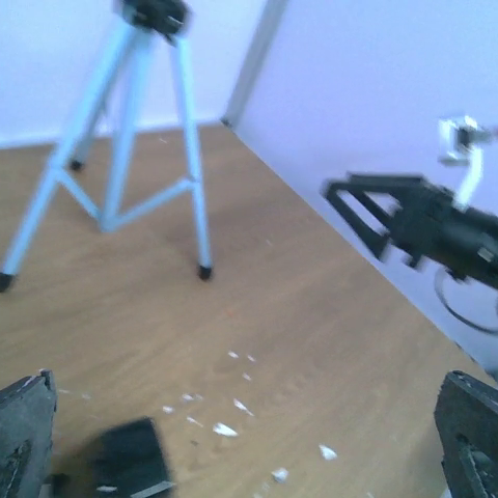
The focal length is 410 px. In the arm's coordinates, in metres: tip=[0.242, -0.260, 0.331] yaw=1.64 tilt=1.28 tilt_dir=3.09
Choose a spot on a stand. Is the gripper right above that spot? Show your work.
Stand: pixel (134, 31)
Spot straight below the gripper: below the picture
Offset right in the picture ≈ -0.084 m
Offset up in the picture ≈ 0.347 m
Picture right, in the arm's axes = (cos(yaw), sin(yaw)) = (cos(1.64), sin(1.64)) = (-0.069, 0.998)
Picture up, in the arm's axes = (-sin(yaw), cos(yaw)) = (-0.998, -0.069)
Move = offset right * picture right + offset up * picture up = -0.084 * (-0.069, 0.998) + 0.347 * (-0.998, -0.069) = (-0.341, -0.108) m
Goal = tip + move = (0.242, -0.260) + (-0.341, -0.108) = (-0.099, -0.368) m
Distance to move = sqrt((-0.341)^2 + (-0.108)^2) = 0.358 m
Lined up (within 0.02 m)? 0.358 >= 0.02, so no
